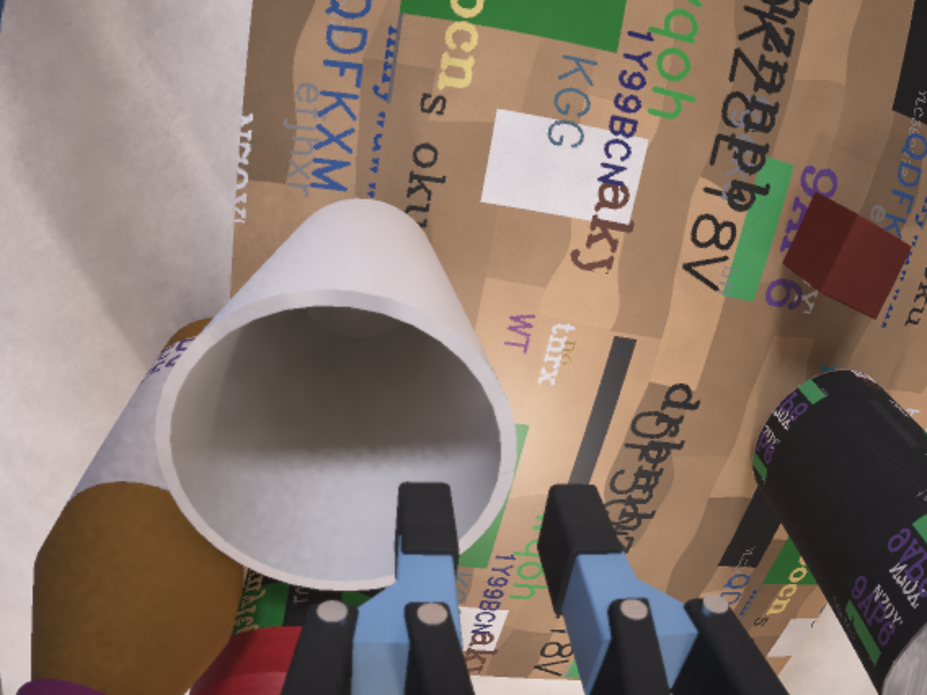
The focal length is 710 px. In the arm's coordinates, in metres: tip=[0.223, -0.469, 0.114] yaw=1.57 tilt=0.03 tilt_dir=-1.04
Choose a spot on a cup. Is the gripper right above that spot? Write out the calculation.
Cup: at (335, 405)
Spot straight below the gripper: (458, 313)
Offset right in the image ≈ -0.037 m
Offset up in the image ≈ -0.012 m
Image right, in the arm's axes = (cos(yaw), sin(yaw)) = (cos(1.57), sin(1.57)) = (0.001, 1.000)
Image up, in the arm's axes = (-sin(yaw), cos(yaw)) = (-1.000, 0.001)
Move = offset right × image right + offset up × image up = -0.037 × (0.001, 1.000) + (-0.012) × (-1.000, 0.001) = (0.012, -0.037) m
Goal = tip + move = (0.223, -0.469) + (0.012, -0.037) = (0.235, -0.506) m
Distance to move = √(0.012² + (-0.037)²) = 0.039 m
Lined up (within 0.02 m)? 0.039 ≥ 0.02, so no
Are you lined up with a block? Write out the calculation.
Block: at (846, 256)
Spot straight below the gripper: (458, 313)
Offset right in the image ≈ 0.121 m
Offset up in the image ≈ 0.040 m
Image right, in the arm's axes = (cos(yaw), sin(yaw)) = (cos(1.57), sin(1.57)) = (0.001, 1.000)
Image up, in the arm's axes = (-sin(yaw), cos(yaw)) = (-1.000, 0.001)
Move = offset right × image right + offset up × image up = 0.121 × (0.001, 1.000) + 0.040 × (-1.000, 0.001) = (-0.040, 0.121) m
Goal = tip + move = (0.223, -0.469) + (-0.040, 0.121) = (0.183, -0.348) m
Distance to move = √((-0.040)² + 0.121²) = 0.127 m
Lined up (within 0.02 m)? 0.127 ≥ 0.02, so no
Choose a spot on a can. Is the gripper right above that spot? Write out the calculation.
Can: at (900, 542)
Spot straight below the gripper: (458, 313)
Offset right in the image ≈ 0.130 m
Offset up in the image ≈ -0.024 m
Image right, in the arm's axes = (cos(yaw), sin(yaw)) = (cos(1.57), sin(1.57)) = (0.001, 1.000)
Image up, in the arm's axes = (-sin(yaw), cos(yaw)) = (-1.000, 0.001)
Move = offset right × image right + offset up × image up = 0.130 × (0.001, 1.000) + (-0.024) × (-1.000, 0.001) = (0.024, 0.130) m
Goal = tip + move = (0.223, -0.469) + (0.024, 0.130) = (0.247, -0.339) m
Distance to move = √(0.024² + 0.130²) = 0.132 m
Lined up (within 0.02 m)? 0.132 ≥ 0.02, so no
